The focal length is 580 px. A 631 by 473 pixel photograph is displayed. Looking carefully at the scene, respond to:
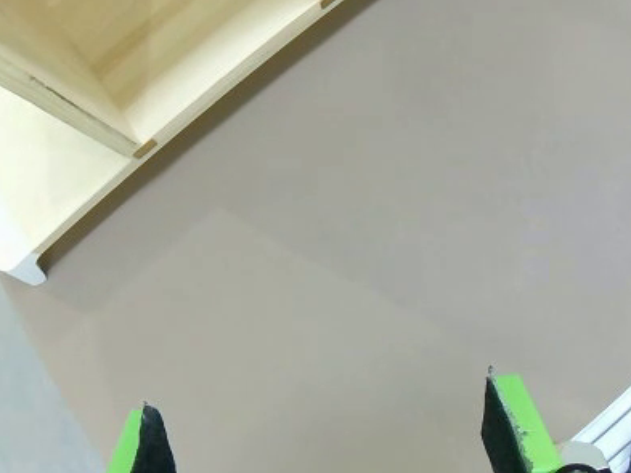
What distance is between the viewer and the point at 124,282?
501 mm

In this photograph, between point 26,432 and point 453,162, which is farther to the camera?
point 26,432

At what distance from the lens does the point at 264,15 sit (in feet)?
1.43

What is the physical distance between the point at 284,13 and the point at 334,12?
0.09m

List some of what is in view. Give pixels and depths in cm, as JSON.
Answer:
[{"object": "table", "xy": [395, 198], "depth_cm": 47.3}]

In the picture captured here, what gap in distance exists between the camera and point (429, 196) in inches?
18.44

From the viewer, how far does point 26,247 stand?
0.46 metres

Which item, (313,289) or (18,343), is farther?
(18,343)

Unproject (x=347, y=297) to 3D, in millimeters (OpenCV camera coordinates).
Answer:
(26, 49, 468)

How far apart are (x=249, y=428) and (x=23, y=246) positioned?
251mm

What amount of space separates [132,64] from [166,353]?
0.25 m

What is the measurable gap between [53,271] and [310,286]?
0.25 metres

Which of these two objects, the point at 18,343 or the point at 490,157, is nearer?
the point at 490,157

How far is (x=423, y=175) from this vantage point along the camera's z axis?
1.546ft

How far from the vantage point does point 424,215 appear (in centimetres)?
46.7

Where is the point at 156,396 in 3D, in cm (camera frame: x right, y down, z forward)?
(-13.7, 14.1, 48.1)

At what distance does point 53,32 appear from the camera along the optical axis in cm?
42.3

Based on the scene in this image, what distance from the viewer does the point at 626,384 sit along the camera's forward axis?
1.373ft
